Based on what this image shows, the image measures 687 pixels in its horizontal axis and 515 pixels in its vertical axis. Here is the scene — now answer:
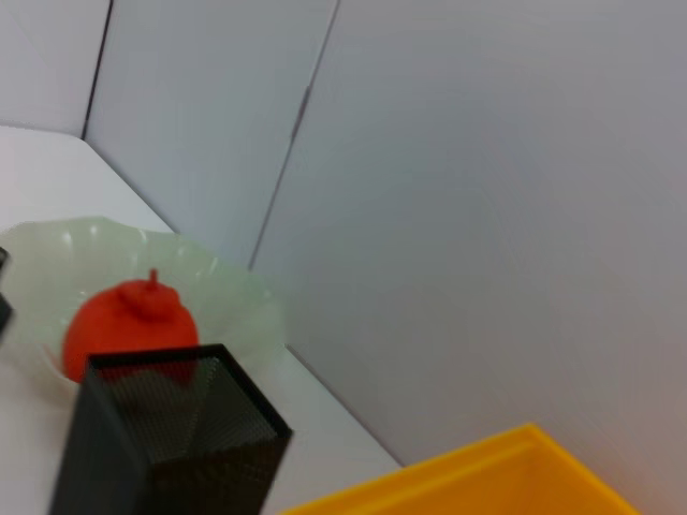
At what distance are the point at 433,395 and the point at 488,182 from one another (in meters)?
0.155

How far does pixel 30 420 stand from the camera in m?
0.397

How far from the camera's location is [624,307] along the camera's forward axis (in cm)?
37.1

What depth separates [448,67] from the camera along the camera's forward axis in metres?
0.450

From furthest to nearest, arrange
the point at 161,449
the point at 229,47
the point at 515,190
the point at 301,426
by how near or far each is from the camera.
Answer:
the point at 229,47 → the point at 301,426 → the point at 515,190 → the point at 161,449

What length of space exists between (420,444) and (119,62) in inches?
23.23

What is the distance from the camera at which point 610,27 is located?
1.221 ft

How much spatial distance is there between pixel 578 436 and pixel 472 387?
0.075 meters

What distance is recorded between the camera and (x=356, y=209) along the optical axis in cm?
51.5

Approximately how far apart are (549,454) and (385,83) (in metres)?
0.287

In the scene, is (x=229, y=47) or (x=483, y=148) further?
(x=229, y=47)

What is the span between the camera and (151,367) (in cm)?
31.8

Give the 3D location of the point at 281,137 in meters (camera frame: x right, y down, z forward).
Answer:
(-0.062, -0.108, 0.579)

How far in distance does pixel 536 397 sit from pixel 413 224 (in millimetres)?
147

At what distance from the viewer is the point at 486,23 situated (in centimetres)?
42.9

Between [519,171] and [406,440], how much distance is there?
0.700ft

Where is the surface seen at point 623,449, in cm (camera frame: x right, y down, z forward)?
(15.5, 10.8, 37.3)

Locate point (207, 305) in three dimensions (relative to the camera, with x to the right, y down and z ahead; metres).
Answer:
(-0.120, 0.039, 0.547)

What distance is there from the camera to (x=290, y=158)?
57.1 cm

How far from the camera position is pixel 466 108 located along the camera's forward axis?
44.1 centimetres

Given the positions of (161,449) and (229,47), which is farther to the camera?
(229,47)

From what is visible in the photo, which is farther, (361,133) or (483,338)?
(361,133)

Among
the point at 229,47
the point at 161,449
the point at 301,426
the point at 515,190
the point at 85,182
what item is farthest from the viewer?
the point at 85,182
